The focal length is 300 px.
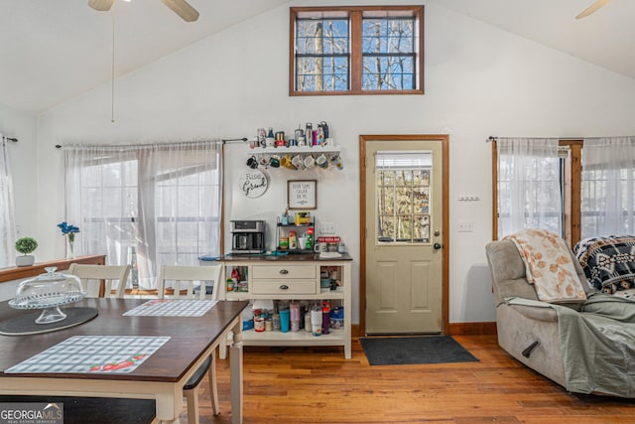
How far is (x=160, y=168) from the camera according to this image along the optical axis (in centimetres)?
316

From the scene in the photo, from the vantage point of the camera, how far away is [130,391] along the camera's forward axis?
0.96 metres

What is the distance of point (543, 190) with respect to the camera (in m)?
3.10

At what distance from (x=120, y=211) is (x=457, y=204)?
357 cm

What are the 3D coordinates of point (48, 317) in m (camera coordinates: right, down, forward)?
(-1.27, 0.50, 1.42)

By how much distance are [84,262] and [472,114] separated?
409 centimetres

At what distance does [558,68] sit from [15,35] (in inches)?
197

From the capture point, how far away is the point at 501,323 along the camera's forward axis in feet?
8.73

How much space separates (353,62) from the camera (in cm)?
321

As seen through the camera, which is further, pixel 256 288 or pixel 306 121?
pixel 306 121

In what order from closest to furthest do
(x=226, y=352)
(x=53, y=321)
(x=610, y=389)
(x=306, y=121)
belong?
(x=53, y=321)
(x=610, y=389)
(x=226, y=352)
(x=306, y=121)

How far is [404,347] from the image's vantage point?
2.84 metres

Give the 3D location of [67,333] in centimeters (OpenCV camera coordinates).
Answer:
(-107, 52, 129)

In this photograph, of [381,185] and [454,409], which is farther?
[381,185]

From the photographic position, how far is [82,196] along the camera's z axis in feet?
10.5

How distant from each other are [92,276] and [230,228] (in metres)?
1.31

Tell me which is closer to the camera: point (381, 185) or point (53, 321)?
point (53, 321)

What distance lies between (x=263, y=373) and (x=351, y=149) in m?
2.23

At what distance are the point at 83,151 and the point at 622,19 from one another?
206 inches

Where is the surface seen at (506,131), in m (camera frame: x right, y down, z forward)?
(2.00, -0.85, 3.19)

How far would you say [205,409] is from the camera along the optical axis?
1.96 meters

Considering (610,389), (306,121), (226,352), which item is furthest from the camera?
(306,121)

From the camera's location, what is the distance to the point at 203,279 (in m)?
1.93
